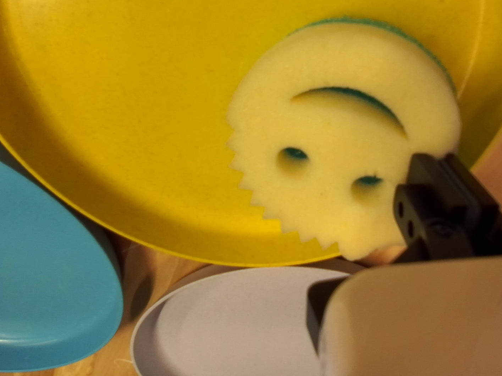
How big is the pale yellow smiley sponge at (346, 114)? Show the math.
Real size ≈ 10.2 cm
Opposite edges: (286, 232), (390, 31)
Size in the image = √((390 - 286)² + (232 - 31)²) = 226 px
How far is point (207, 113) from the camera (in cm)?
19.8
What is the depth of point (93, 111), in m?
0.197
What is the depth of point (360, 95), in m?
0.152
